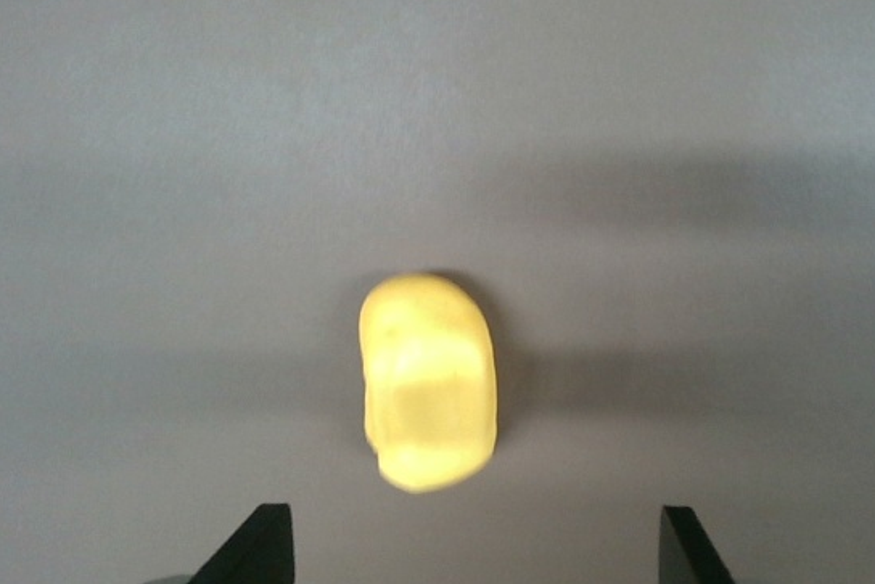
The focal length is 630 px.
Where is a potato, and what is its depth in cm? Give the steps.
Pixel: (427, 380)
Edge pixels: (423, 275), (435, 490)
Apparent span = sqrt((435 - 423)^2 + (490 - 275)^2) = 215 px
Physical span ≈ 8.9 cm
Depth = focal length * physical span / apparent span = 630 * 8.9 / 215 = 26.1 cm
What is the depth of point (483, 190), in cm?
26.7
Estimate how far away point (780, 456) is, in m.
0.293
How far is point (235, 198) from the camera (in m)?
0.272
